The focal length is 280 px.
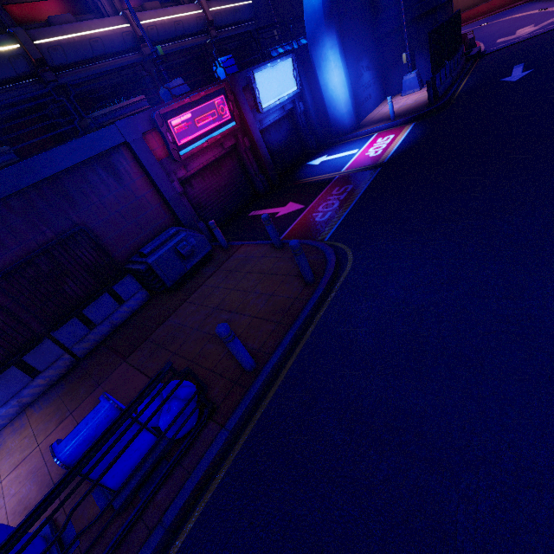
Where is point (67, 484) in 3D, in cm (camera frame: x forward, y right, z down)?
(301, -228, 225)

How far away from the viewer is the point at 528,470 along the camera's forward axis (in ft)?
8.82

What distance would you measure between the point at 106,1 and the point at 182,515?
1960 centimetres

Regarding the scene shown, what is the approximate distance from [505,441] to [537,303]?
213cm

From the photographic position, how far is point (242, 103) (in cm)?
1179

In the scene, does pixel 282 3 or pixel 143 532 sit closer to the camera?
pixel 143 532

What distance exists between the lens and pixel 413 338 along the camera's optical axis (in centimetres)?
428

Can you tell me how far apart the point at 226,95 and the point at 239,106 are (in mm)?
960

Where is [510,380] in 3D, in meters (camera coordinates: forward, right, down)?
(3.33, 2.81, 1.25)

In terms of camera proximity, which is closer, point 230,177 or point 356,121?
point 230,177

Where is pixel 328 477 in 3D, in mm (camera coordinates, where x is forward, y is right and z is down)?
(3314, 616, 2398)

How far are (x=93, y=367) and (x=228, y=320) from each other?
3.91 meters

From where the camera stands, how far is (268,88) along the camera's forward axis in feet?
41.5

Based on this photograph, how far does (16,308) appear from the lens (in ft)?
23.3

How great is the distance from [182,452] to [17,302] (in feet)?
19.4

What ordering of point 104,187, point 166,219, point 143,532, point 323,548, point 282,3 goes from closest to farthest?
point 323,548, point 143,532, point 104,187, point 166,219, point 282,3

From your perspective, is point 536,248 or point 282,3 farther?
point 282,3

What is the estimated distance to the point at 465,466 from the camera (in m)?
2.90

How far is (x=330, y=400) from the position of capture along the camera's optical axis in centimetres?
405

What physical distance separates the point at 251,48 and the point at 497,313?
23985mm

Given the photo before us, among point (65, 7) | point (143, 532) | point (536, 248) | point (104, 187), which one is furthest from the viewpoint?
point (65, 7)

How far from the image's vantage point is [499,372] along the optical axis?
11.3ft

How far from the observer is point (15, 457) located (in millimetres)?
5586
